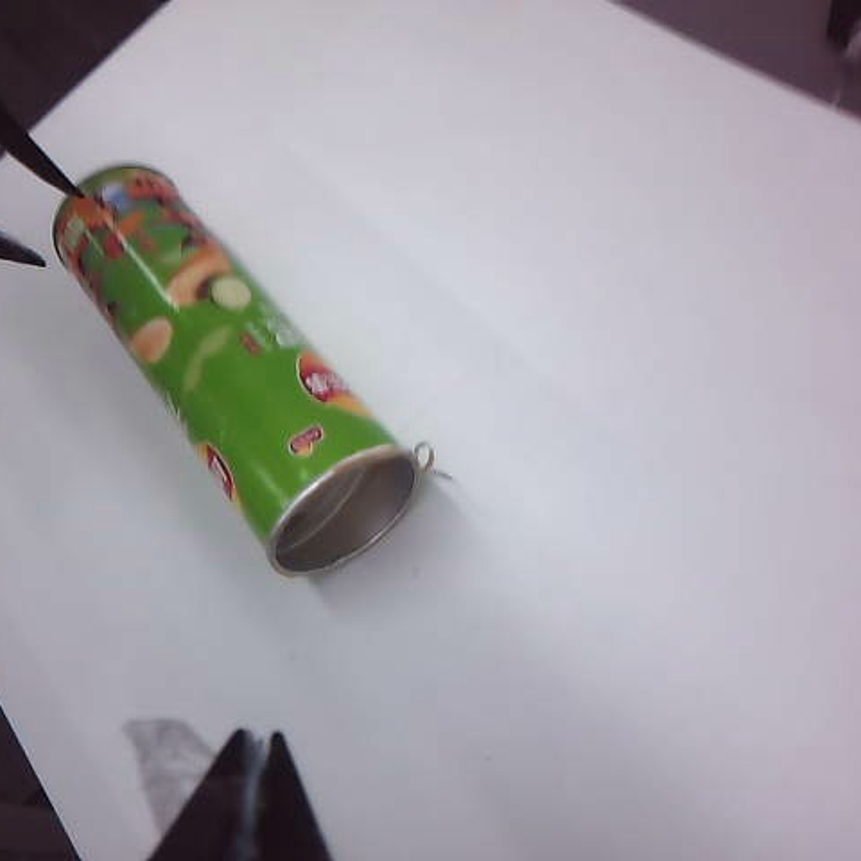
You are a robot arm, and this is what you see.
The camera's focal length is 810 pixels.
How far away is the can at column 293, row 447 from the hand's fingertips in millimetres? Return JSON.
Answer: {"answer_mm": 207}
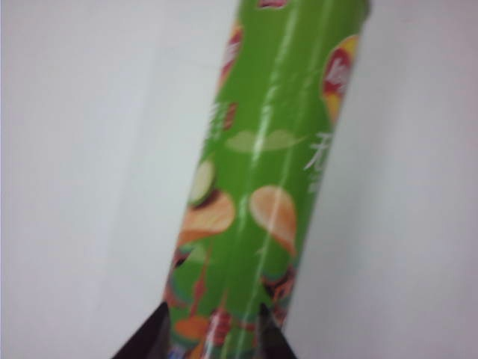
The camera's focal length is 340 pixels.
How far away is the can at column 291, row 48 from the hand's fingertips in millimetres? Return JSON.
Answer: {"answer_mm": 120}
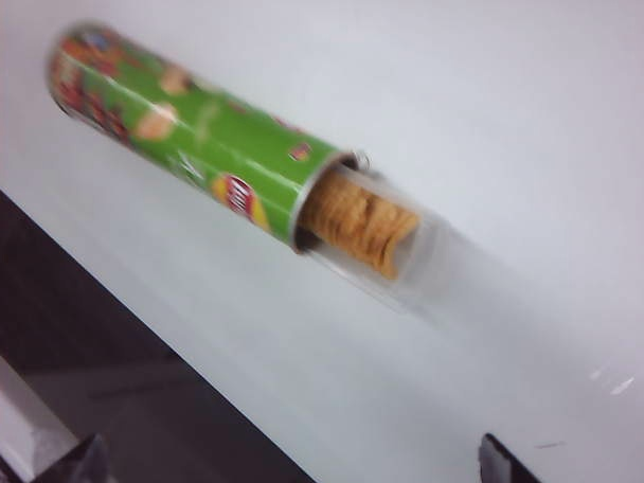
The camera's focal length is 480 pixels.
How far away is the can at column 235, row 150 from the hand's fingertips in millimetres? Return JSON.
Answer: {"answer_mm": 210}
